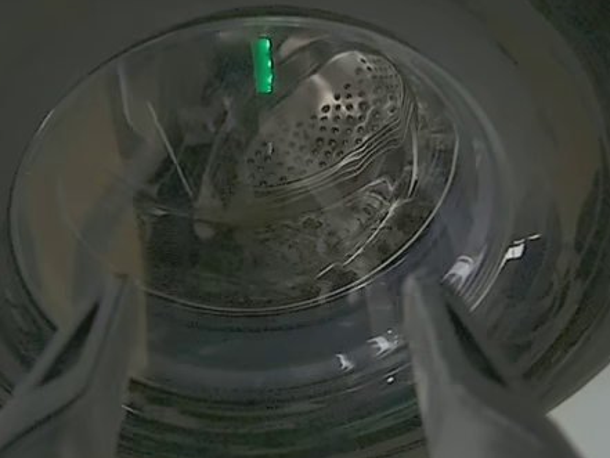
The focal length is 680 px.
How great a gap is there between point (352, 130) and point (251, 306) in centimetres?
16.1

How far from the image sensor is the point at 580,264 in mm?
426

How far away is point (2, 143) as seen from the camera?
0.34 metres

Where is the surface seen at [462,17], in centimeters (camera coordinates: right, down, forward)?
(7.3, -9.9, 32.7)

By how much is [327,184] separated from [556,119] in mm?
153

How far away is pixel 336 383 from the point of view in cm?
52.1

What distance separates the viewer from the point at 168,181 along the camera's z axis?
434 millimetres

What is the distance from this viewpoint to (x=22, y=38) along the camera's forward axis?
30.2 centimetres

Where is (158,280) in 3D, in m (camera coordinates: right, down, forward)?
(-0.105, 0.036, 0.479)

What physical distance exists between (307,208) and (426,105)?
10.9cm

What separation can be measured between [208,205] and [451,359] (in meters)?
0.37

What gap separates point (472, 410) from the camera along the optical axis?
88 mm

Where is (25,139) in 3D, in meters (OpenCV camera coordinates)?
(-0.144, -0.047, 0.344)

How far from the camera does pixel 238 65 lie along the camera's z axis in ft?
1.27

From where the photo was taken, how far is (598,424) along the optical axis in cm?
58.8

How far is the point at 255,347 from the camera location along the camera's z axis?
20.59 inches

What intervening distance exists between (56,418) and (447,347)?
0.05 metres
